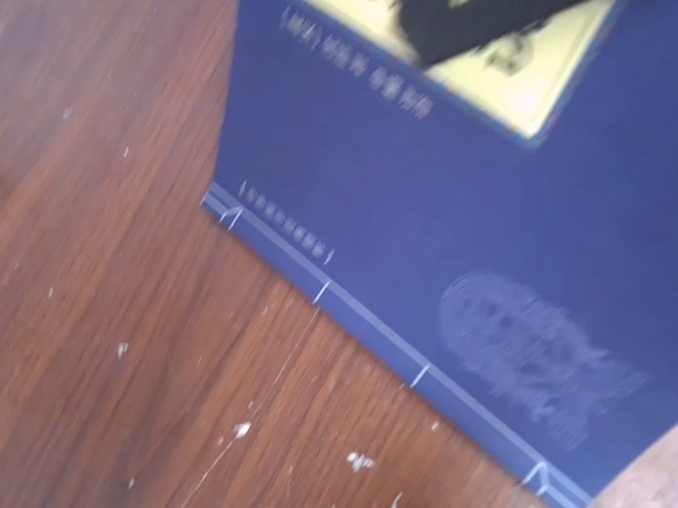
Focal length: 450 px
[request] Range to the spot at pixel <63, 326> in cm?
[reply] 20.9 cm
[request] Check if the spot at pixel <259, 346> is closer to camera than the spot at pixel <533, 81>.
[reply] no
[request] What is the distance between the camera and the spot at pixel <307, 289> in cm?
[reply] 18.3 cm
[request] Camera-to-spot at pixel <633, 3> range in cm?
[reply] 9.8 cm
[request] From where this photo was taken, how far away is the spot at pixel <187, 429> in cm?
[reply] 18.2 cm
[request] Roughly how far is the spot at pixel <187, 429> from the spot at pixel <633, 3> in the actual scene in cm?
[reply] 19.1 cm
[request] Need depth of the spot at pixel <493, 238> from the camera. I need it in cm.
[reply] 13.3 cm
